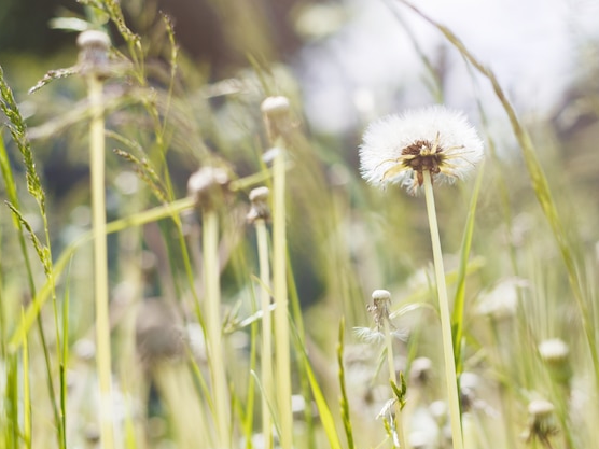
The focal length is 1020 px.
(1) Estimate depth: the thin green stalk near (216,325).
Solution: It's about 39.9 cm away.
